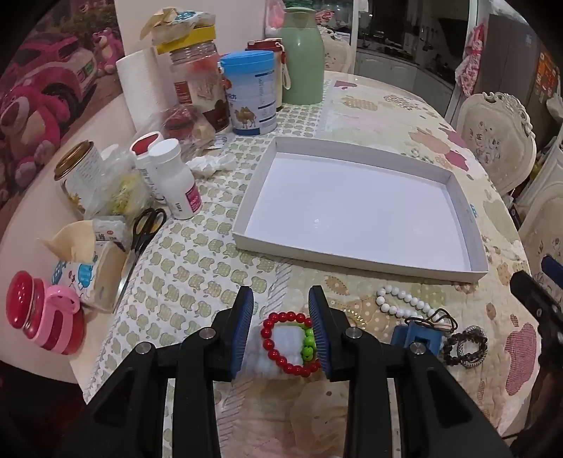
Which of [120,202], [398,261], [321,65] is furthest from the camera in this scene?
[321,65]

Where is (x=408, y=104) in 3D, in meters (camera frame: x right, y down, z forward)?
(0.450, -0.469, 0.563)

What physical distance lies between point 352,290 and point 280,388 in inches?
5.04

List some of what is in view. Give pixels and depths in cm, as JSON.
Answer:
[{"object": "quilted table", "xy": [197, 268], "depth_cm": 24.1}]

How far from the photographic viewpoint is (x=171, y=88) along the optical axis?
0.326 m

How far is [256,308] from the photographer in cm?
21.6

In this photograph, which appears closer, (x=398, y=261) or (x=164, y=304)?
(x=164, y=304)

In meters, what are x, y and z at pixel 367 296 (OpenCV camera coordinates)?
(0.093, 0.065, 0.216)

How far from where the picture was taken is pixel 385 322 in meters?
0.199

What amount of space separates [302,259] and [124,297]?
0.233 meters

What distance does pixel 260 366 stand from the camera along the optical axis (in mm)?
154

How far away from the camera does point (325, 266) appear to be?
240 mm

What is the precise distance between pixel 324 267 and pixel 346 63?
5.159 feet

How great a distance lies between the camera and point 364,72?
231.2 cm

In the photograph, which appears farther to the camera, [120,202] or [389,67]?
[389,67]

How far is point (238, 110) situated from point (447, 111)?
2303mm

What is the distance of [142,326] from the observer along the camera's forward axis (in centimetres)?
19.9

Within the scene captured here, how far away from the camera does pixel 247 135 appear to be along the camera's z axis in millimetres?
405
